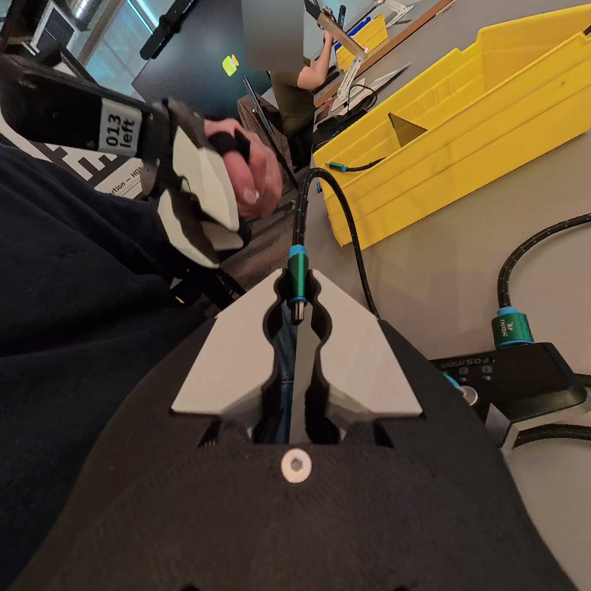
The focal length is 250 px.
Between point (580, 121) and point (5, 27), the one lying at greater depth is point (5, 27).
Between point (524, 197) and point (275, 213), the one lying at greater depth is point (275, 213).
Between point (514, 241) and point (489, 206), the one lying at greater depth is point (489, 206).
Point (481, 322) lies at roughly 20.9cm from the camera.
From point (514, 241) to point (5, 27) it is 537.3cm.
